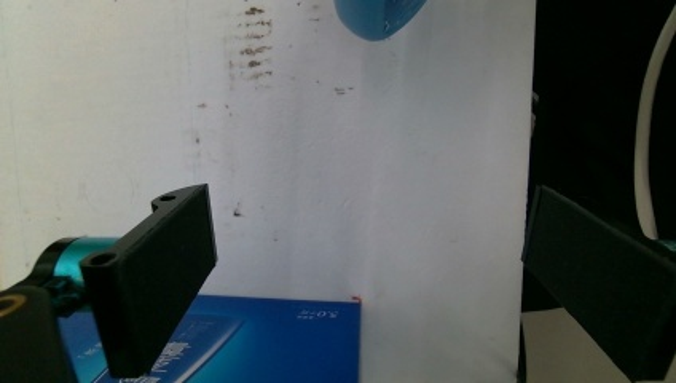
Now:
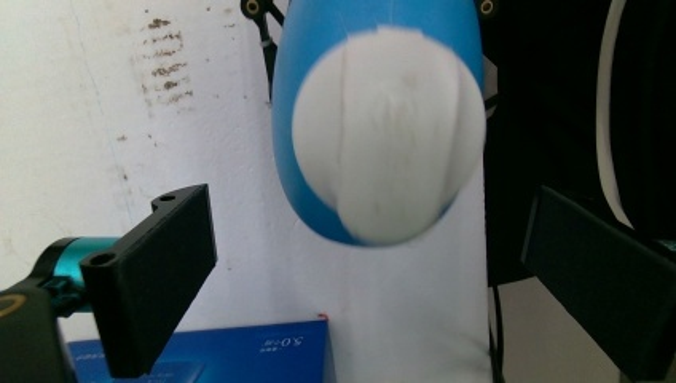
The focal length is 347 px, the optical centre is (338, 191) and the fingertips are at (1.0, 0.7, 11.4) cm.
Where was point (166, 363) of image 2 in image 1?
[207, 314]
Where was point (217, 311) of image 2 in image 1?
[257, 280]
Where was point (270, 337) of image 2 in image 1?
[306, 308]
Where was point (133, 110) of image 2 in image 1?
[217, 82]
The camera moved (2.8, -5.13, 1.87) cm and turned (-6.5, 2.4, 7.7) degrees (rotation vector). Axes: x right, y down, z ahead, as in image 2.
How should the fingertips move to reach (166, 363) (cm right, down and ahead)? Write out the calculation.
Match in image 1: (207, 314)
Lens distortion: small
Corrected for the turn = (207, 314) rotated by (6.5, -2.4, -7.7) degrees = (210, 290)
Disparity in y = 290 - 363 = -73 px
Pixels from centre = 290 - 191 = 99 px
Depth = (focal length * move down - pixels from centre * move ahead) / disparity = (347 * (-5.13) - 99 * 1.87) / (-73) = (-1780.11 - 185.13) / (-73) = -1965.24 / (-73) = 26.9 cm
Right of the camera ≈ -13.4 cm
Down from the camera ≈ 13.4 cm
Offset = (right, down, depth) - fingertips = (-13.4, 13.4, 26.9) - (1.0, 0.7, 11.4) = (-14.4, 12.7, 15.5) cm
Between the fingers? no
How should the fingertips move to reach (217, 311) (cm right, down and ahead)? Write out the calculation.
Match in image 1: (257, 280)
Lens distortion: small
Corrected for the turn = (257, 280) rotated by (6.5, -2.4, -7.7) degrees = (254, 251)
Disparity in y = 251 - 311 = -60 px
Pixels from centre = 251 - 191 = 60 px
Depth = (focal length * move down - pixels from centre * move ahead) / disparity = (347 * (-5.13) - 60 * 1.87) / (-60) = (-1780.11 - 112.2) / (-60) = -1892.31 / (-60) = 31.5 cm
Right of the camera = (x - centre x) * depth / focal length = (217 - 338) * 31.5 / 347 = -11.0 cm
Down from the camera = (y - centre y) * depth / focal length = (311 - 191) * 31.5 / 347 = 10.9 cm
Offset = (right, down, depth) - fingertips = (-11.0, 10.9, 31.5) - (1.0, 0.7, 11.4) = (-12.0, 10.2, 20.1) cm
Between the fingers? no
